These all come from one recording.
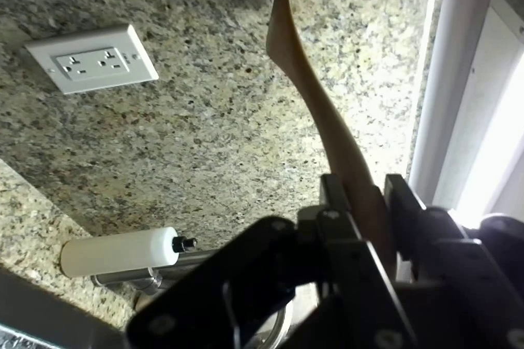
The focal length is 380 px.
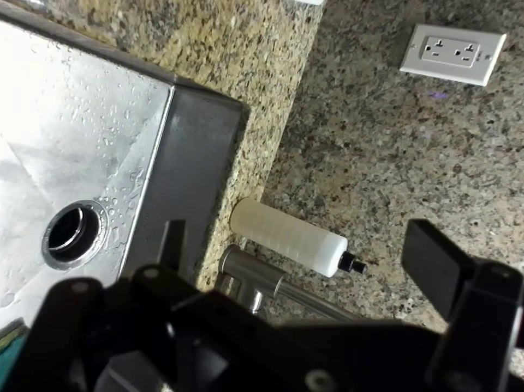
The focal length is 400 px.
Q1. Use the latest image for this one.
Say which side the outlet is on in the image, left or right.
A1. right

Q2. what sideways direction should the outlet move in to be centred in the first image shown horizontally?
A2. right

